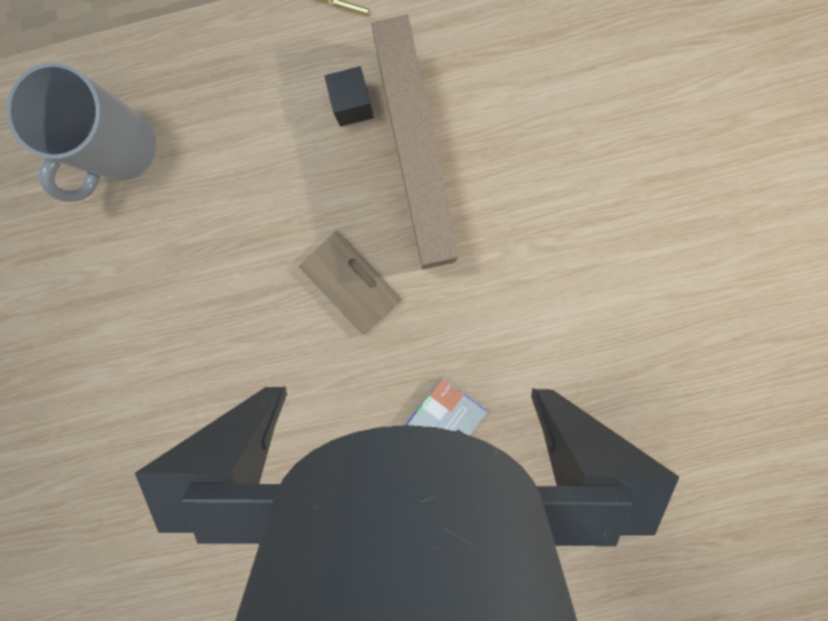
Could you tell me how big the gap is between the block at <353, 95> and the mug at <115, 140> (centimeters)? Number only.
17
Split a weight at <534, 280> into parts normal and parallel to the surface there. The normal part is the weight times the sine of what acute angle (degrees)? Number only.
90
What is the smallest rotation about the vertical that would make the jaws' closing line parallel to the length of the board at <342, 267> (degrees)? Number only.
46
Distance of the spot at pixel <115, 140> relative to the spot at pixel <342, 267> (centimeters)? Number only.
21
